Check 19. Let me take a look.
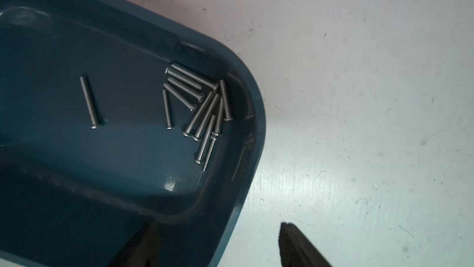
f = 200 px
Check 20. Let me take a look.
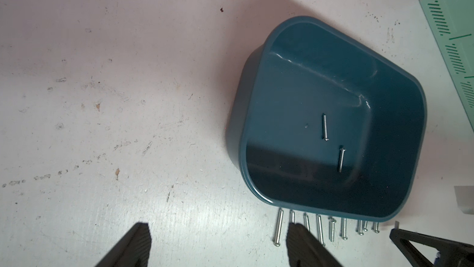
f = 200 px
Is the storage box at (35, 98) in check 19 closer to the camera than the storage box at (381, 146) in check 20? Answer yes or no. Yes
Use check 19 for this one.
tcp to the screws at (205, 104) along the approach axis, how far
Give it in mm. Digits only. 101
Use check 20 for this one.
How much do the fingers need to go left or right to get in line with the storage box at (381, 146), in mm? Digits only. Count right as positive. 234
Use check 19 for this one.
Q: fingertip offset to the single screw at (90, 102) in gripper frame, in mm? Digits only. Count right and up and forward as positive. -110, 20, 103
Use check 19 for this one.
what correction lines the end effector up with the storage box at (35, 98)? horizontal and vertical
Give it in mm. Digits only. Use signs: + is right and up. -160, 23
